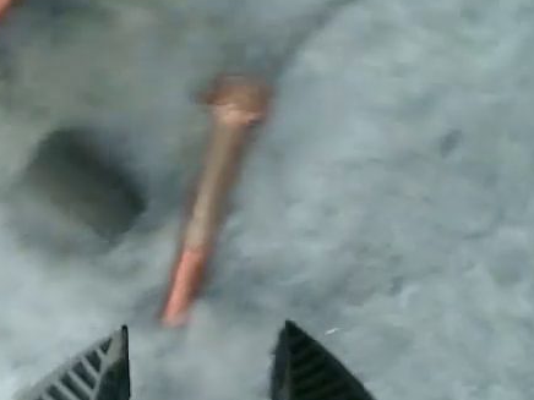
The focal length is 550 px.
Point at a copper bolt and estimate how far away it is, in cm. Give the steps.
Pixel: (238, 100)
Endpoints: (171, 275), (246, 79)
Size in pixels = sqrt((246 - 171)^2 + (275 - 79)^2) = 210 px
Real size ≈ 6.4 cm
Depth = focal length * real size / size in pixels = 550 * 6.4 / 210 = 16.8 cm
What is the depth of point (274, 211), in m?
0.170
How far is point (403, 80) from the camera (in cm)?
15.7
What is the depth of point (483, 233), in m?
0.166
